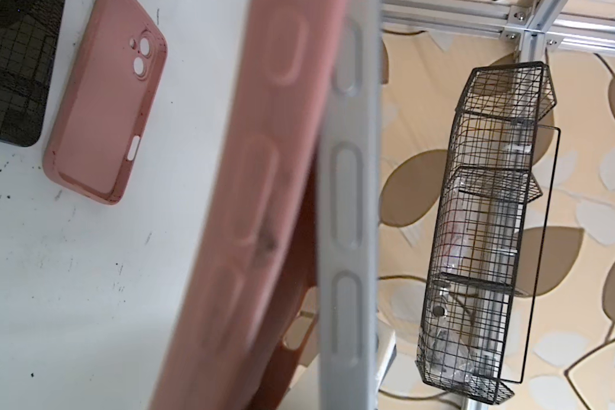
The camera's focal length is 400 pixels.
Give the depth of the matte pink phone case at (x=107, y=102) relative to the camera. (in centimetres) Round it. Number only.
31
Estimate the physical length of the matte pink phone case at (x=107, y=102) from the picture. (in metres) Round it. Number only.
0.15
